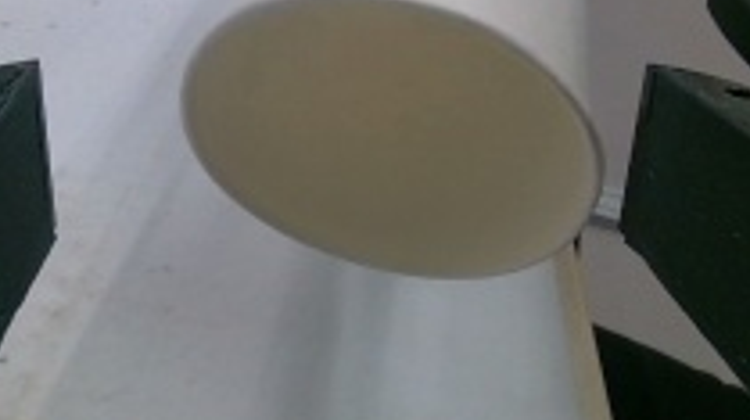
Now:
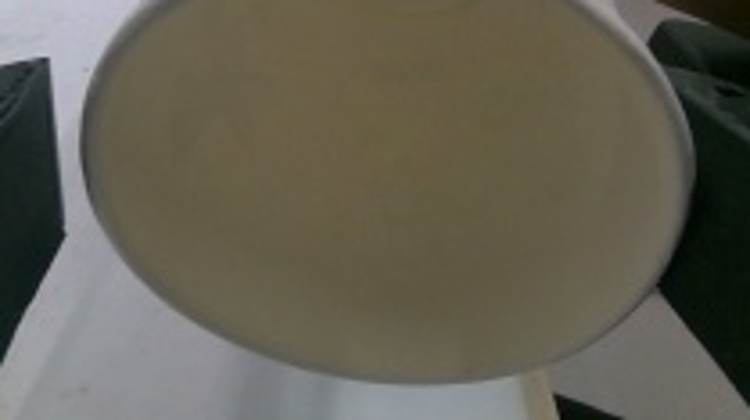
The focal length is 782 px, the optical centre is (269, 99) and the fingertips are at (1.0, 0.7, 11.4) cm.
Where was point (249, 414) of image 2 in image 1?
[312, 299]
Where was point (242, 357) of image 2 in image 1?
[304, 251]
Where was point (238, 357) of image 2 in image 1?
[303, 251]
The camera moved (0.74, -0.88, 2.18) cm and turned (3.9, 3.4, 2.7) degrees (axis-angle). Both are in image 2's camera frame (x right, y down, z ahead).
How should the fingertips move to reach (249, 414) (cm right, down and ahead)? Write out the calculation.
In image 1: (312, 299)
Lens distortion: small
Corrected for the turn = (312, 299) rotated by (-3.9, -3.4, -2.7) degrees = (277, 355)
Shift in y = 355 − 414 = -59 px
Pixels from centre = 355 − 99 = 256 px
Depth = (focal length × move down − pixels from centre × move ahead) ÷ shift = (782 × (-0.88) − 256 × 2.18) ÷ (-59) = (-688.16 − 558.08) ÷ (-59) = -1246.24 ÷ (-59) = 21.1 cm
Right of the camera = (x − centre x) × depth ÷ focal length = (249 − 269) × 21.1 ÷ 782 = -0.5 cm
Down from the camera = (y − centre y) × depth ÷ focal length = (414 − 99) × 21.1 ÷ 782 = 8.5 cm
From the fingertips = (right, down, depth) − fingertips = (-0.5, 8.5, 21.1) − (1.0, 0.7, 11.4) = (-1.5, 7.8, 9.7) cm
Between the fingers? no
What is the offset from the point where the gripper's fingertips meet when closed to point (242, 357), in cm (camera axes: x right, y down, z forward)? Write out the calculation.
In image 1: (304, 251)
Lens distortion: small
Corrected for the turn = (304, 251) rotated by (-3.9, -3.4, -2.7) degrees = (266, 306)
Shift in y = 306 − 357 = -51 px
Pixels from centre = 306 − 99 = 207 px
Depth = (focal length × move down − pixels from centre × move ahead) ÷ shift = (782 × (-0.88) − 207 × 2.18) ÷ (-51) = (-688.16 − 451.26) ÷ (-51) = -1139.42 ÷ (-51) = 22.3 cm
Right of the camera = (x − centre x) × depth ÷ focal length = (242 − 269) × 22.3 ÷ 782 = -0.8 cm
Down from the camera = (y − centre y) × depth ÷ focal length = (357 − 99) × 22.3 ÷ 782 = 7.4 cm
From the fingertips = (right, down, depth) − fingertips = (-0.8, 7.4, 22.3) − (1.0, 0.7, 11.4) = (-1.8, 6.7, 10.9) cm
Between the fingers? no
